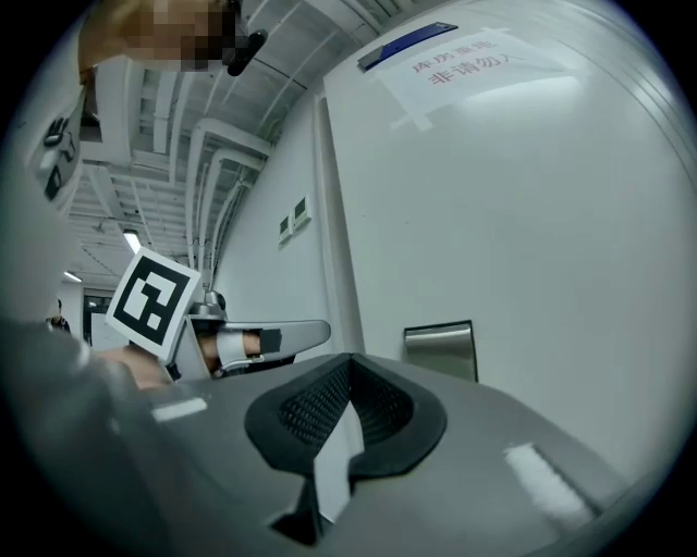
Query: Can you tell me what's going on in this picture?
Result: A fisheye view from a gripper faces a white door with a paper sign in red Chinese writing, while another device with a black-and-white square marker and part of a person appear on the left.
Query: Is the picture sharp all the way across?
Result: No, it is soft and blurry in places, especially toward the lower left edge.
Query: Estimate the camera's range to the point near 441,348.
Result: 139 mm
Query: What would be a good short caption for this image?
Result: Gripper facing a white door
Query: Please determine whether the spot at 249,214 is closer to the camera than the spot at 466,284.
Result: no
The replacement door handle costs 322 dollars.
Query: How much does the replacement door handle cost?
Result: The replacement door handle costs 322 dollars.
Query: Please report the distance between the lens and the spot at 465,194.
Result: 141 mm
